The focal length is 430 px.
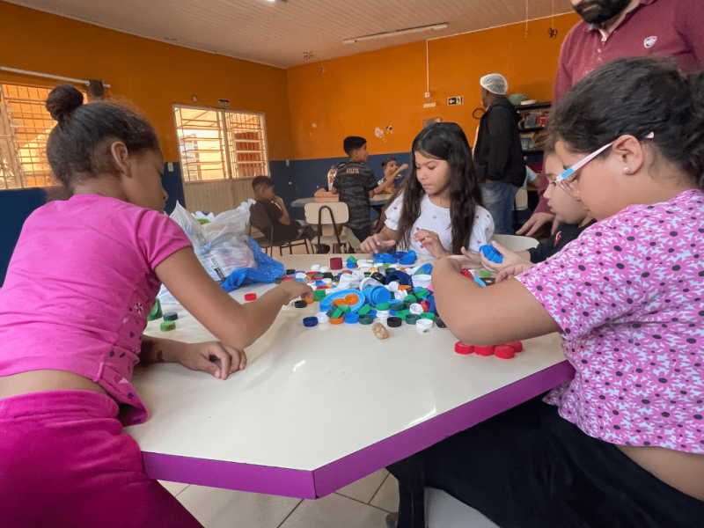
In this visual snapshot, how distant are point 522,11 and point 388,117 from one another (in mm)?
2329

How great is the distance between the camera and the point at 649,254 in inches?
23.4

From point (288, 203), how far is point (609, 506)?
7687 millimetres

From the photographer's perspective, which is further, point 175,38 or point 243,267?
point 175,38

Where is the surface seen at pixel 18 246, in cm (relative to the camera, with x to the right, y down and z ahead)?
(-64, -3, 83)

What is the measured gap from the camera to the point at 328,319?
1023mm

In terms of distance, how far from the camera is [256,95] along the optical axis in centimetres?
736

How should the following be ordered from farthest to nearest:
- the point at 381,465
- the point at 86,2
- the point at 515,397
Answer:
the point at 86,2, the point at 515,397, the point at 381,465

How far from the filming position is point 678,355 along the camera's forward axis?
0.63m

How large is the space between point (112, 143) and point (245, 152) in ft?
22.1

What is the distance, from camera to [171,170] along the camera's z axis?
6051mm

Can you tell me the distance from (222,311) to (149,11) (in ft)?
17.7

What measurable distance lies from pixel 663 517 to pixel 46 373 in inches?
36.6

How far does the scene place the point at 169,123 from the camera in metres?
6.02

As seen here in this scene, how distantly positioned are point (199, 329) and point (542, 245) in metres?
1.25

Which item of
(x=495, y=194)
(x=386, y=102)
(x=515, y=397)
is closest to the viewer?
(x=515, y=397)

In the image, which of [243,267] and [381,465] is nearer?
[381,465]

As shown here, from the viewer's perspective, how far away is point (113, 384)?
27.1 inches

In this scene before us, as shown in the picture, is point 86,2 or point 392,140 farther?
point 392,140

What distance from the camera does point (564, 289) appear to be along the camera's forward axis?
621mm

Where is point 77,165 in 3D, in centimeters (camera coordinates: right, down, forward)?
(-56, -20, 89)

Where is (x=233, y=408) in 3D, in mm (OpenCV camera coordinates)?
(-184, 225, 672)

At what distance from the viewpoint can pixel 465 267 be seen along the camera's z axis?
4.79 ft
